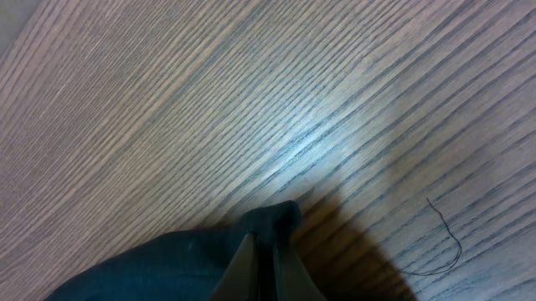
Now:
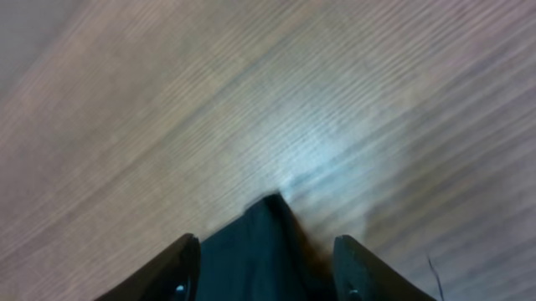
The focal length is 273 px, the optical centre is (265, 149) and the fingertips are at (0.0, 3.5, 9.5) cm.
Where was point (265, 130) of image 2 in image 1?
[261, 93]
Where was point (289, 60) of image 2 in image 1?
[278, 18]
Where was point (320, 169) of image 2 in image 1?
[320, 124]
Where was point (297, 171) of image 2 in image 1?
[297, 130]
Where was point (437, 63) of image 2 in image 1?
[427, 5]
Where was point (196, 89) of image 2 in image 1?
[183, 58]
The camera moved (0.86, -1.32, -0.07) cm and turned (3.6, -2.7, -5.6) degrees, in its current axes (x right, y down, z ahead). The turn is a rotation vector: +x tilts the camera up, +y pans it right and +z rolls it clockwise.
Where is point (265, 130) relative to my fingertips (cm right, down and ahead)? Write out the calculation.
Same point in image 1: (261, 93)
Lens distortion: small
With the camera's turn undone = (261, 93) rotated by (-3.6, 2.7, 5.6) degrees = (278, 111)
Shift in y = 111 - 130 = -19 px
Pixels from centre = 111 - 149 = -38 px
Depth = (focal length * move down - pixels from centre * move ahead) / shift = (273 * (-1.32) - (-38) * (-0.07)) / (-19) = (-360.36 - 2.66) / (-19) = -363.02 / (-19) = 19.1 cm
Right of the camera = (x - centre x) * depth / focal length = (265 - 265) * 19.1 / 273 = 0.0 cm
Down from the camera = (y - centre y) * depth / focal length = (130 - 149) * 19.1 / 273 = -1.3 cm
From the fingertips = (right, down, depth) - fingertips = (0.0, -1.3, 19.1) - (0.0, 3.5, 9.5) = (0.0, -4.8, 9.6) cm
Would closing now pinch that exact spot? no
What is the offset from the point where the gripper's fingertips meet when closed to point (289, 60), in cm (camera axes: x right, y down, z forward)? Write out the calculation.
Same point in image 1: (278, 18)
Lens distortion: small
With the camera's turn undone = (278, 18) rotated by (-3.6, 2.7, 5.6) degrees = (302, 40)
Shift in y = 40 - 60 = -20 px
Pixels from centre = 40 - 149 = -109 px
Depth = (focal length * move down - pixels from centre * move ahead) / shift = (273 * (-1.32) - (-109) * (-0.07)) / (-20) = (-360.36 - 7.63) / (-20) = -367.99 / (-20) = 18.4 cm
Right of the camera = (x - centre x) * depth / focal length = (289 - 265) * 18.4 / 273 = 1.6 cm
Down from the camera = (y - centre y) * depth / focal length = (60 - 149) * 18.4 / 273 = -6.0 cm
From the fingertips = (right, down, depth) - fingertips = (1.6, -6.0, 18.4) - (0.0, 3.5, 9.5) = (1.6, -9.5, 8.9) cm
Would closing now pinch that exact spot? no
